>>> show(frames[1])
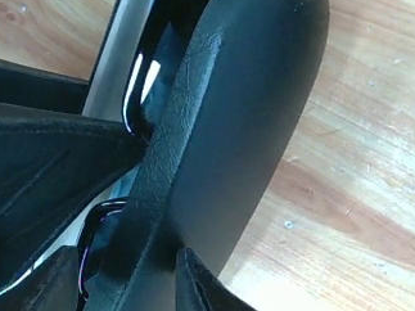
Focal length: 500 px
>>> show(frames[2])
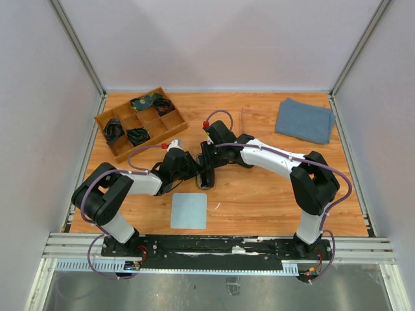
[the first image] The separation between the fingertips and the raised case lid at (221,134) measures 47 mm.
